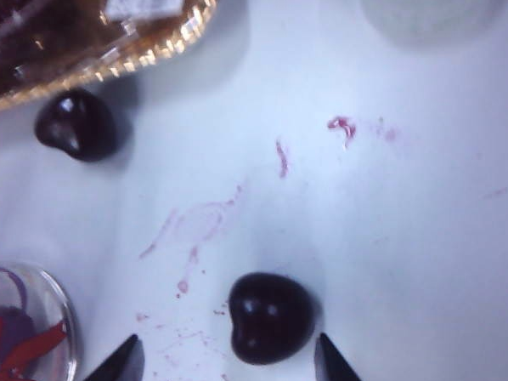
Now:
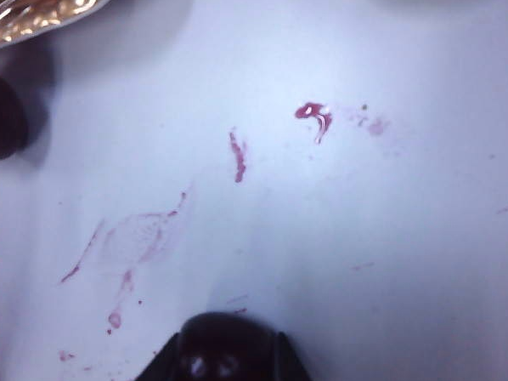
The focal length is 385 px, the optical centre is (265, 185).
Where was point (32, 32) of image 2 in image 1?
[133, 65]
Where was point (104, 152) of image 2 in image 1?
[176, 156]
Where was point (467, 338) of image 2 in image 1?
[463, 295]
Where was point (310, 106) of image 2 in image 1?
[338, 119]
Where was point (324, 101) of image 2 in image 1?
[349, 115]
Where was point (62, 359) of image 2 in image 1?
[138, 319]
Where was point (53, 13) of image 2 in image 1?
[150, 51]
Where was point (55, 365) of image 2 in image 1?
[132, 324]
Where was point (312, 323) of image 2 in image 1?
[340, 286]
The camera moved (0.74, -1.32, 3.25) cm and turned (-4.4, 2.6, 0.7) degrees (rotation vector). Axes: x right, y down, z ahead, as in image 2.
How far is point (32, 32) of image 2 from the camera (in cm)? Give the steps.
Match in image 1: (133, 65)
Lens distortion: small
Without the rotation = (133, 65) rotated by (4.4, -2.6, -0.7) degrees = (107, 31)
Parallax in x = 107 − 32 = 75 px
Pixels from centre = 107 − 265 = -158 px
Depth = (focal length × move right − pixels from centre × move ahead) / parallax = (385 × 0.74 − (-158) × 3.25) / 75 = (284.9 − (-513.5)) / 75 = 798.4 / 75 = 10.6 cm
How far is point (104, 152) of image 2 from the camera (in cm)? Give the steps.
Match in image 1: (176, 156)
Lens distortion: small
Without the rotation = (176, 156) rotated by (4.4, -2.6, -0.7) degrees = (156, 127)
Parallax in x = 156 − 104 = 52 px
Pixels from centre = 156 − 265 = -109 px
Depth = (focal length × move right − pixels from centre × move ahead) / parallax = (385 × 0.74 − (-109) × 3.25) / 52 = (284.9 − (-354.25)) / 52 = 639.15 / 52 = 12.3 cm
